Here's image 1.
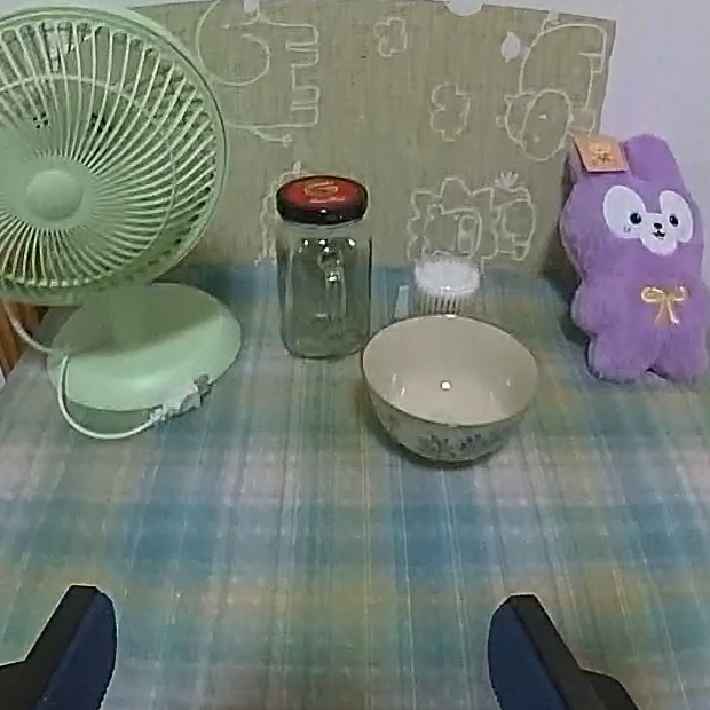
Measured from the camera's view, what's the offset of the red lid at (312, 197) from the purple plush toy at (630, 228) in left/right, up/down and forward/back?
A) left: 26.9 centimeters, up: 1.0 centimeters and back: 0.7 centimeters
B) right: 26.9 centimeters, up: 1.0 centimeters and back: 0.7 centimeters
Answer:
A
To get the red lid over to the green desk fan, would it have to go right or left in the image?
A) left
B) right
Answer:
A
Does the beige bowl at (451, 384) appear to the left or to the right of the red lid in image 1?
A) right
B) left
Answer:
A
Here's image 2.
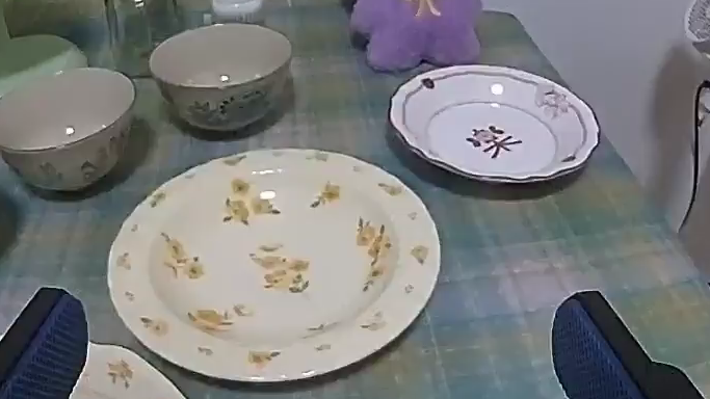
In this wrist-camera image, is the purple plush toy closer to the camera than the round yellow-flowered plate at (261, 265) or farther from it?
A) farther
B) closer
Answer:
A
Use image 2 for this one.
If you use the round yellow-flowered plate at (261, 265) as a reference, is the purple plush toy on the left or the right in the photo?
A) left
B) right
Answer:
B
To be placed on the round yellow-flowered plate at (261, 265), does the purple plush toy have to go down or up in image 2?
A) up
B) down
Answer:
B
